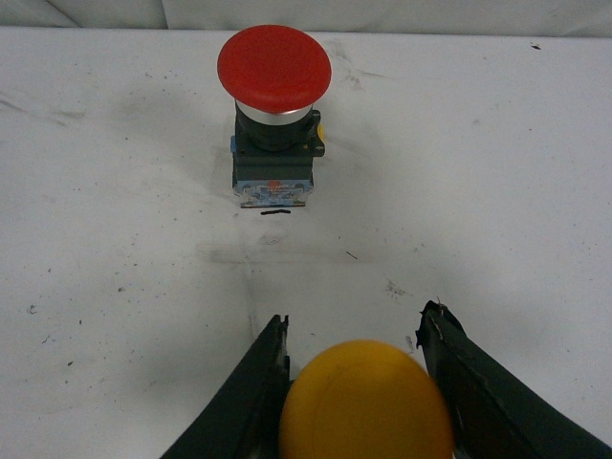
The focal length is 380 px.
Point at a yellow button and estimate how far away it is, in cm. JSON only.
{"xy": [361, 402], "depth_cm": 7.4}
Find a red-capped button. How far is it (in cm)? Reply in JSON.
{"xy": [273, 67], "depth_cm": 12.9}
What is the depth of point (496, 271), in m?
0.188
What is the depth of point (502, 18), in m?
0.250
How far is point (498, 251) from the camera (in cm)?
19.3
